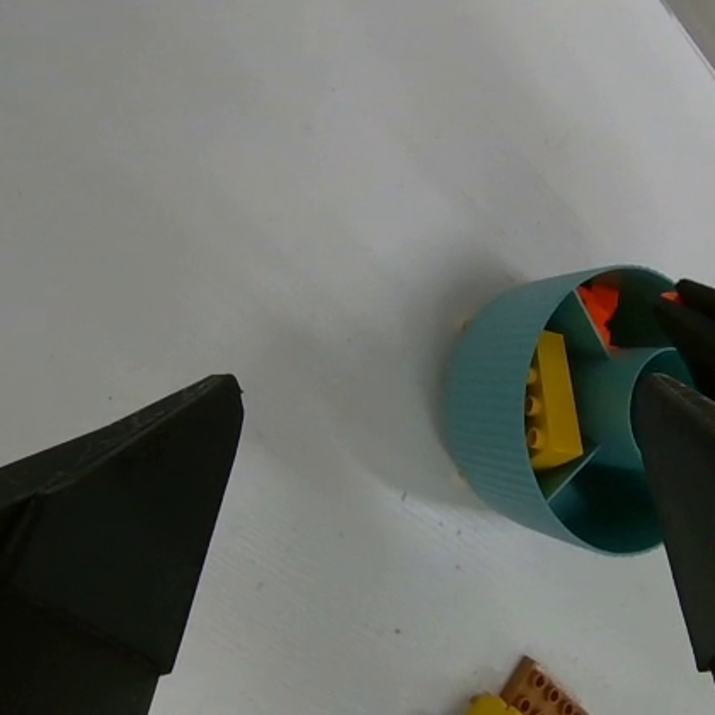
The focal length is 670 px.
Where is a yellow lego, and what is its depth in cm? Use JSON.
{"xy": [554, 443], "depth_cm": 30.2}
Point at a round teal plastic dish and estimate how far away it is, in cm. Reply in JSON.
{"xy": [588, 503], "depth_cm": 39.9}
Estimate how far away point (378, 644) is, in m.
0.359
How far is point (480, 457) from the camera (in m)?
0.339
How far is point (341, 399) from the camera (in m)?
0.357
